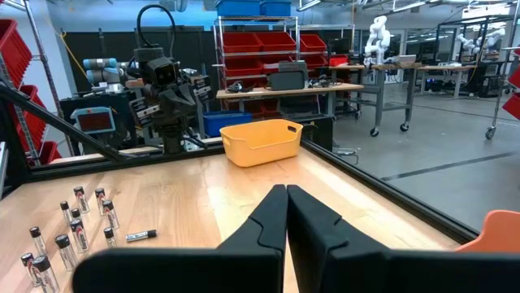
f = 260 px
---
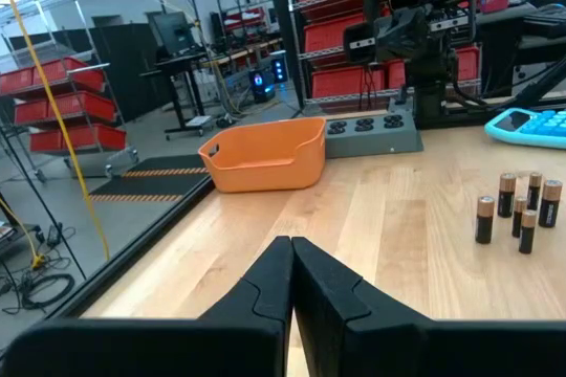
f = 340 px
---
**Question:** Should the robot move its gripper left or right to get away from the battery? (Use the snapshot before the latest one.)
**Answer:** Right

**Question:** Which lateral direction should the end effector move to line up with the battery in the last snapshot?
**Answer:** Right

